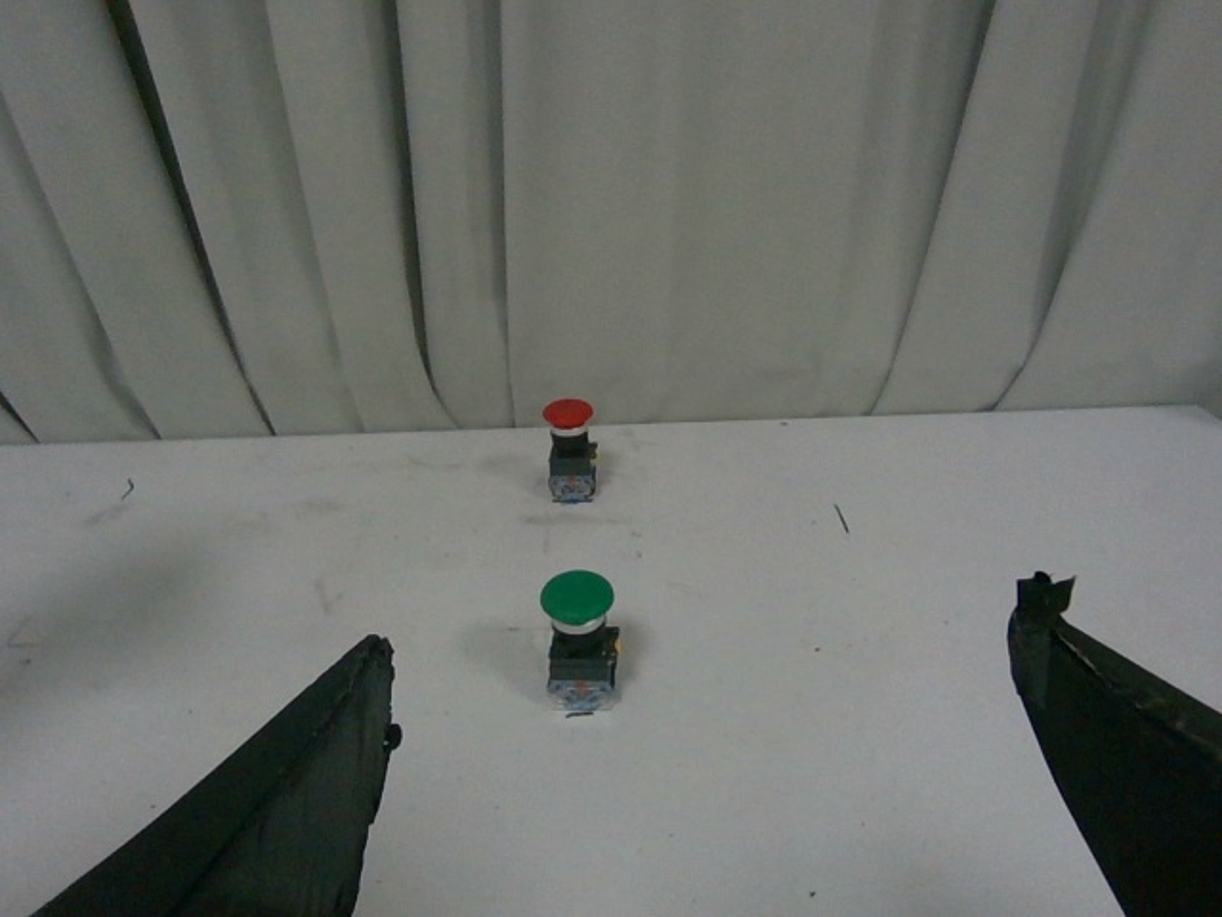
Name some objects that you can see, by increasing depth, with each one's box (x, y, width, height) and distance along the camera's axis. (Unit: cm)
- green push button: [540, 569, 75, 58], 39.3 cm
- red push button: [542, 399, 52, 31], 57.9 cm

